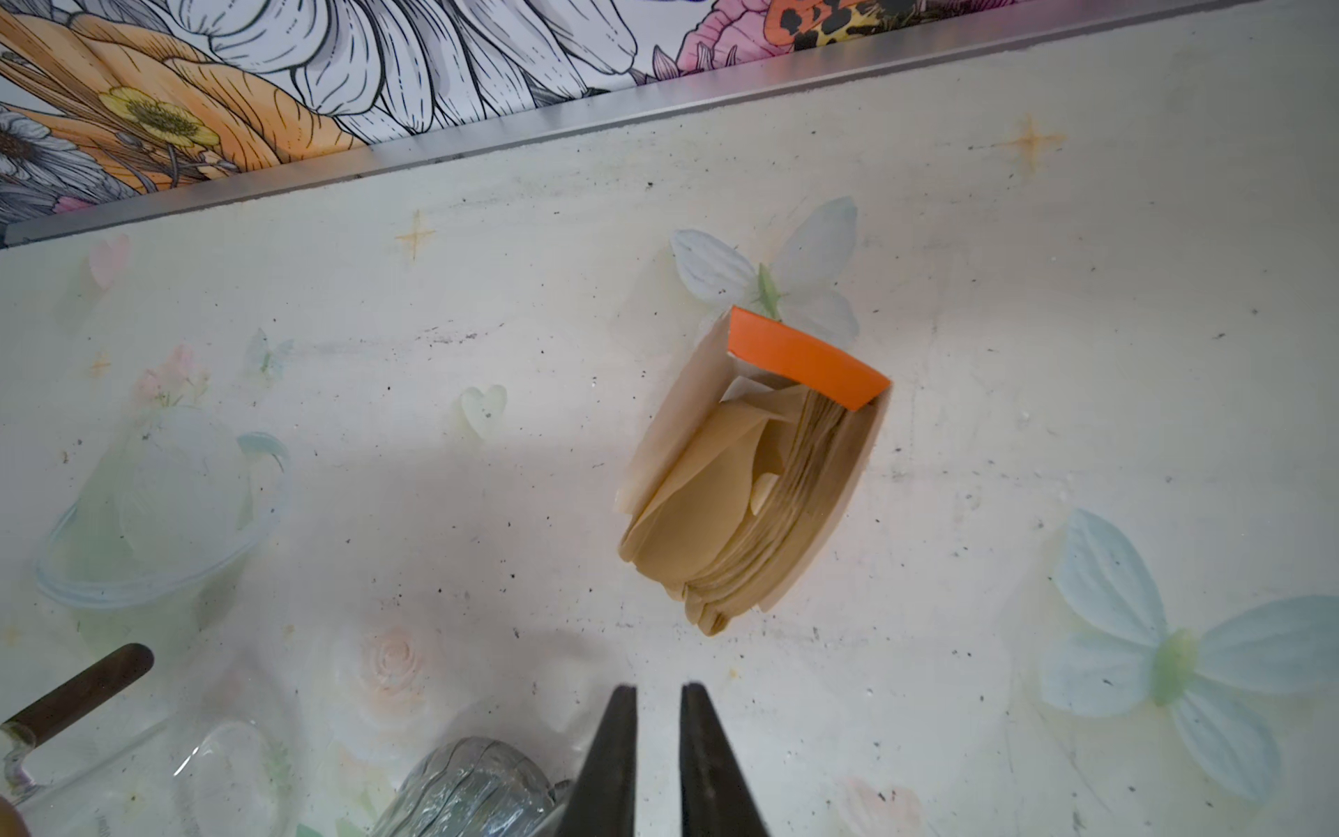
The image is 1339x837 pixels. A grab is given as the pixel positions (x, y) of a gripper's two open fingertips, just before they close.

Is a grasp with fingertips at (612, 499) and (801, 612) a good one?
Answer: Yes

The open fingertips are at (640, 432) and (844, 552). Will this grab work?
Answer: Yes

